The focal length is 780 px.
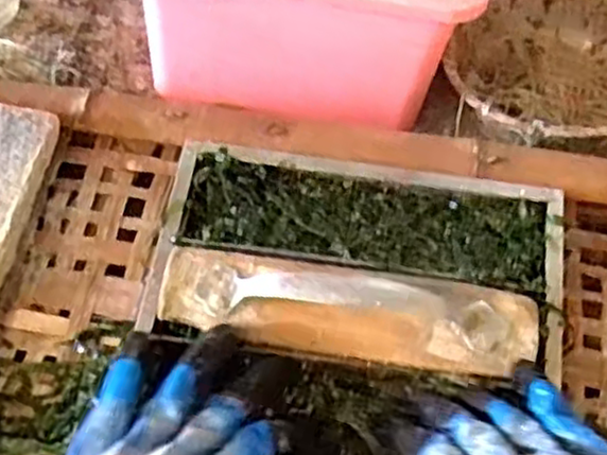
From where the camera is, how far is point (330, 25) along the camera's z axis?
56.5 cm

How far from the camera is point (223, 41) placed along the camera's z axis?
589mm

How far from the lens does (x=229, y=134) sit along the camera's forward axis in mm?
540

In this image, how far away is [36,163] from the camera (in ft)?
1.681

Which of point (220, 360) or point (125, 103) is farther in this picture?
point (125, 103)

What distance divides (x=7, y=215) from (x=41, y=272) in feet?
0.134

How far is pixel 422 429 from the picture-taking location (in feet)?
1.335

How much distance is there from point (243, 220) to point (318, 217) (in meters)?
0.047

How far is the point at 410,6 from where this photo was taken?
1.795 feet

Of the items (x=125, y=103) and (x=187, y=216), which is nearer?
(x=187, y=216)

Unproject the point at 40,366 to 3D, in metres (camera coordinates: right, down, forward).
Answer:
(-0.158, 0.084, 0.476)

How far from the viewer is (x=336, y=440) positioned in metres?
0.435

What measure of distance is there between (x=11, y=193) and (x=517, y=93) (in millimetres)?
415

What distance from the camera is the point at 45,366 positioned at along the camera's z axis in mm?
476

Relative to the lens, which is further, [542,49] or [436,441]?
[542,49]

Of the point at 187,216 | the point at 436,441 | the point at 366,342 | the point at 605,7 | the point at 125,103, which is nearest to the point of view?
the point at 436,441

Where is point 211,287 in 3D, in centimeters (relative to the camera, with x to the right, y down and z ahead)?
(-5.3, 3.5, 45.3)

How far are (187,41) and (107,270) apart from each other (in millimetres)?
196

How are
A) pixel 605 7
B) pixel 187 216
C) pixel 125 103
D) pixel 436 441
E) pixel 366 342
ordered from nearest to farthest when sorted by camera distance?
1. pixel 436 441
2. pixel 366 342
3. pixel 187 216
4. pixel 125 103
5. pixel 605 7

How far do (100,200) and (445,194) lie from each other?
0.751 ft

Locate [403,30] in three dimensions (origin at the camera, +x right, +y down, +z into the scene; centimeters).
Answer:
(7.3, -14.4, 56.5)

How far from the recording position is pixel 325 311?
1.473ft

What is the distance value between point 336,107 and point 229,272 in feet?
0.746
